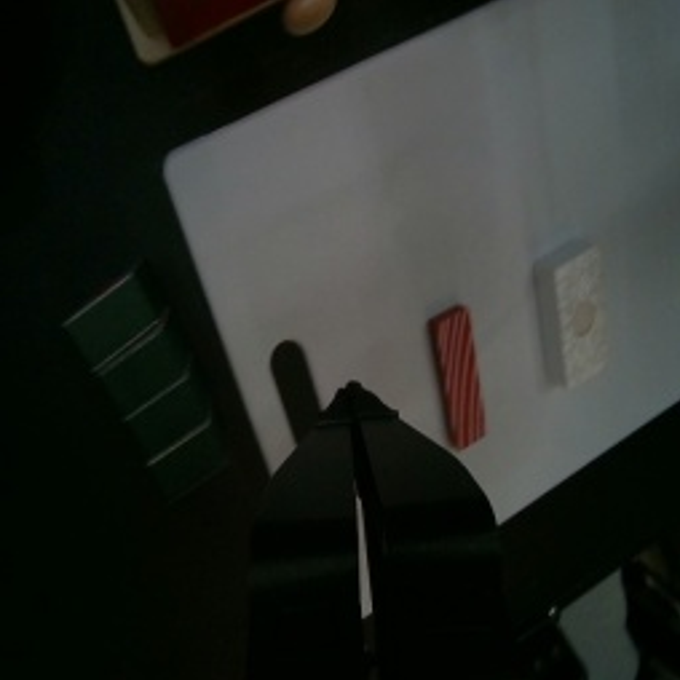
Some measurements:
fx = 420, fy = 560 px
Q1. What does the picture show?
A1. A dark gripper is over a white board holding a red striped block and a white block, with green segmented pieces beside the board.

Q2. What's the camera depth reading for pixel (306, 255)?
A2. Roughly 248 mm.

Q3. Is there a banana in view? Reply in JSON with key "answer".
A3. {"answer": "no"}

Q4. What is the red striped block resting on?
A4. The white board

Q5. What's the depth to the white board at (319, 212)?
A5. Roughly 244 mm.

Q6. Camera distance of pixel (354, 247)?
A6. Roughly 252 mm.

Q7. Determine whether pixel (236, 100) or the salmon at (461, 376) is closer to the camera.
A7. Pixel (236, 100).

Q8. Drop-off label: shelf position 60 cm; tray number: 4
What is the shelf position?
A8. 60 cm

